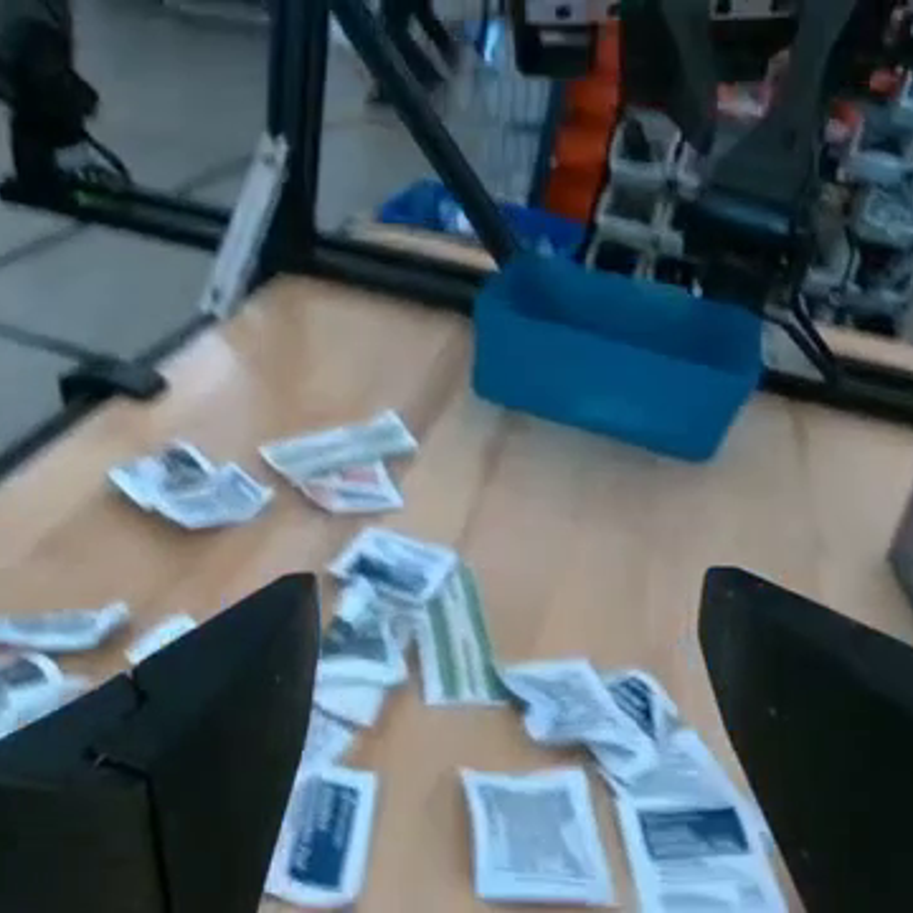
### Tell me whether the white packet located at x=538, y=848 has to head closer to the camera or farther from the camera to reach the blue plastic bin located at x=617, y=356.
Farther.

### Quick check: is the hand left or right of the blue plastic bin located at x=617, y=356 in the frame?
Left.

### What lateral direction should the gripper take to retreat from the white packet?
Left.

